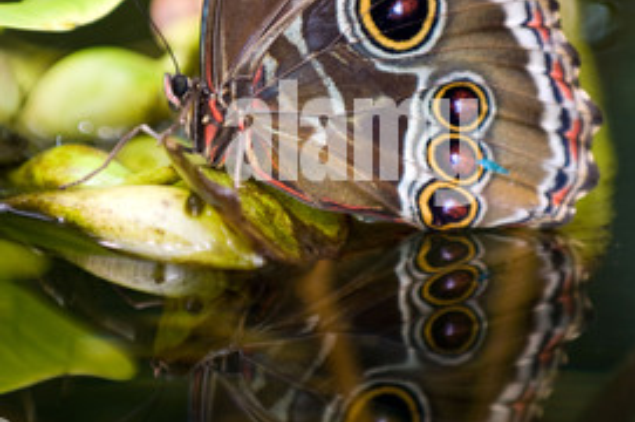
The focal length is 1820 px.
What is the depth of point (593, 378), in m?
0.24
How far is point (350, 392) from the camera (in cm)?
23.7
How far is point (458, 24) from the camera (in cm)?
28.2
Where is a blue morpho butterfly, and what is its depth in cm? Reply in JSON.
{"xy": [387, 8], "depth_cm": 28.0}
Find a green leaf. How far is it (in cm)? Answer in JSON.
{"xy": [94, 94], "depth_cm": 30.6}
